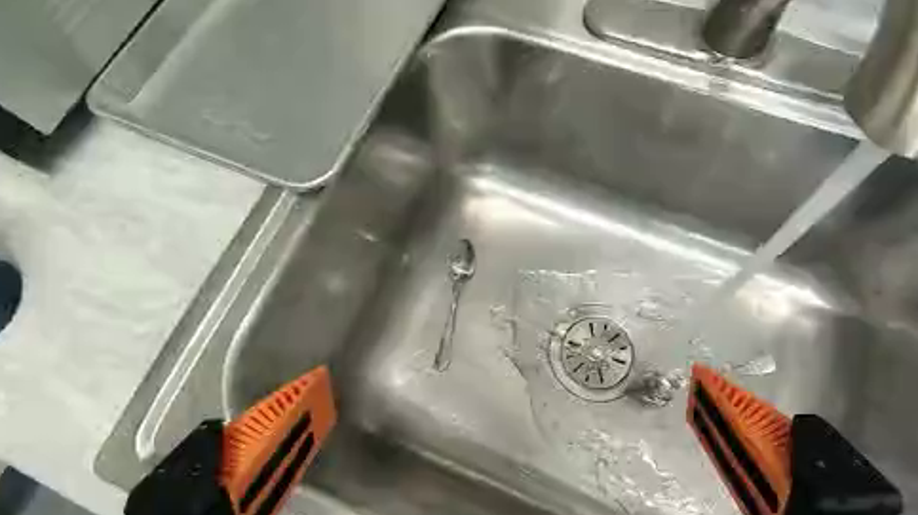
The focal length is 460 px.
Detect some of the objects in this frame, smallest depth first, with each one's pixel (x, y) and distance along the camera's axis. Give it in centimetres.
- metal sink strainer: [592, 358], 53.3 cm
- metal spoon: [460, 265], 55.9 cm

